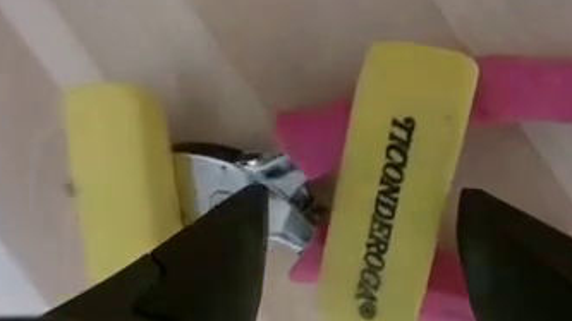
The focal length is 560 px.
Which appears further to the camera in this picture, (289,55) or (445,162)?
(289,55)

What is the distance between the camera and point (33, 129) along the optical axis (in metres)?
0.16

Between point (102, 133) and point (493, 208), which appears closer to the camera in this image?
point (493, 208)

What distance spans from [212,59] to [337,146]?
0.04 metres

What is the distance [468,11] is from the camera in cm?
12.2

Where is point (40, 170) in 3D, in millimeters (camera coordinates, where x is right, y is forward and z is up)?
(-70, 162, -3)

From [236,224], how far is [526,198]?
7.7 centimetres

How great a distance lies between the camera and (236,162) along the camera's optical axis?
0.13 m

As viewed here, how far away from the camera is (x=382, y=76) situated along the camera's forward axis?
0.352ft

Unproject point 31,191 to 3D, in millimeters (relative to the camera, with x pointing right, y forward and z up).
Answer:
(-73, 164, -9)

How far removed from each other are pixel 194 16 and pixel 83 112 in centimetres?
3.6

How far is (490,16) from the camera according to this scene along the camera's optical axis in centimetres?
12.1

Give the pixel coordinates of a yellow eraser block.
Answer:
[394,186]

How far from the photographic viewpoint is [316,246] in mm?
132

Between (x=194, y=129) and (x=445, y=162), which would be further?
(x=194, y=129)

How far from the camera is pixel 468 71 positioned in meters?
0.10

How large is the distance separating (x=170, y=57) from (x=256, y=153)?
34 mm

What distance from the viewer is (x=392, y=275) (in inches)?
4.52
